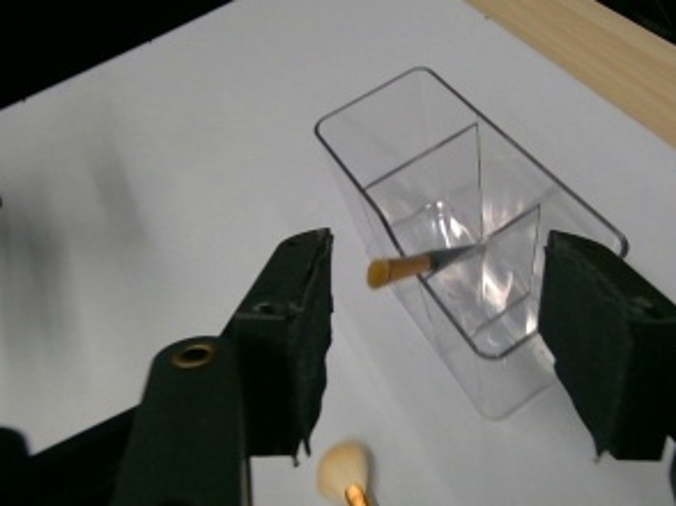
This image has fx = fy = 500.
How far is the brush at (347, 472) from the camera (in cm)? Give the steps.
Actual span: about 2.3 cm
Endpoints: (318, 472), (366, 472)
Apparent span = 366 - 318 = 48 px
Distance from the camera = focal length * actual span / apparent span = 500 * 2.3 / 48 = 24.0 cm
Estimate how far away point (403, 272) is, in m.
0.164
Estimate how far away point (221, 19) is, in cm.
48.1
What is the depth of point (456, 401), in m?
0.244
